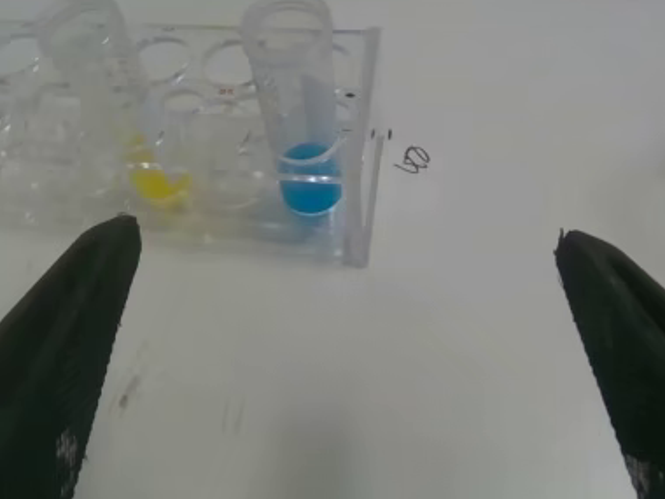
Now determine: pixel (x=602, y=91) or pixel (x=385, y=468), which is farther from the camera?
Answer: pixel (x=602, y=91)
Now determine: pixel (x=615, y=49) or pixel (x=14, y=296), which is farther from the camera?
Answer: pixel (x=615, y=49)
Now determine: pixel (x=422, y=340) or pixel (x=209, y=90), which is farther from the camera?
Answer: pixel (x=209, y=90)
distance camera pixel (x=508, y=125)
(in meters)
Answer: approx. 0.317 metres
